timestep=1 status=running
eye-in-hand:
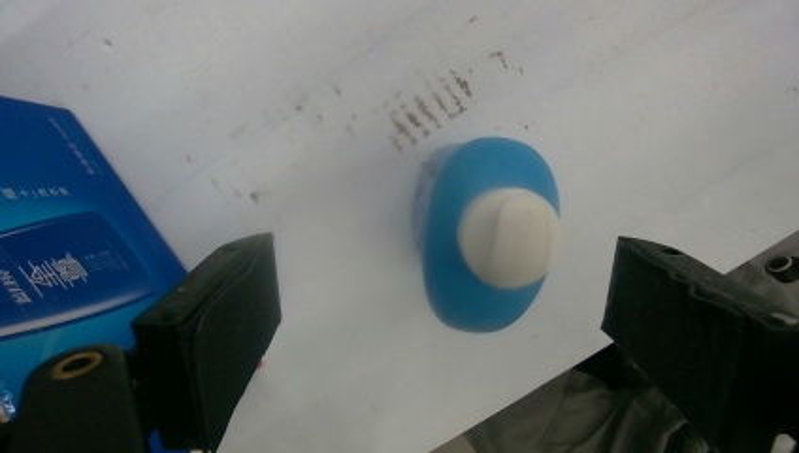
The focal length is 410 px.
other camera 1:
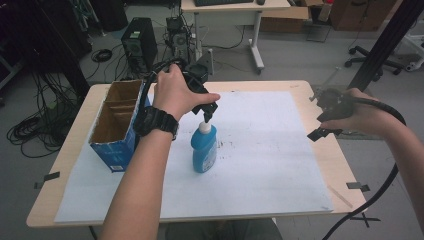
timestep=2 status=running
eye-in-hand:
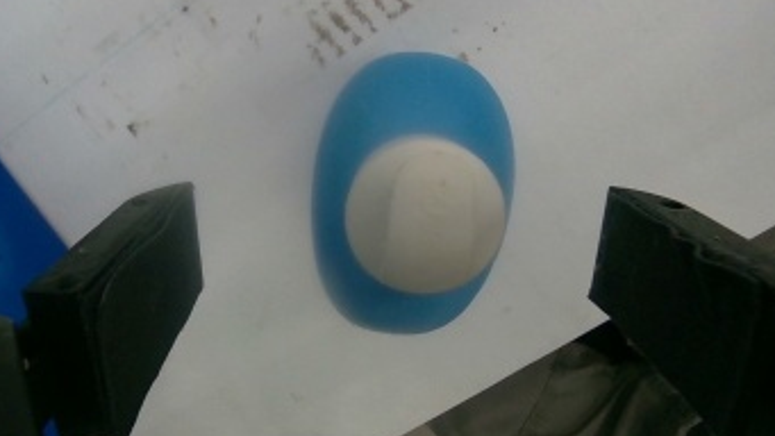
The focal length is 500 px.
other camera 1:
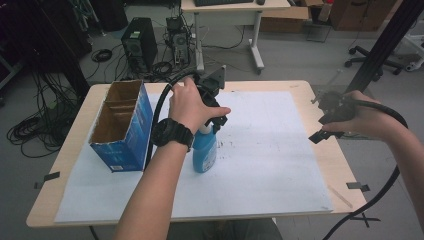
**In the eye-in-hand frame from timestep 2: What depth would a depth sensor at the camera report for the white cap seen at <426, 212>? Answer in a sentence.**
Looking through the camera, the white cap seen at <426, 212> is about 91 millimeters away.

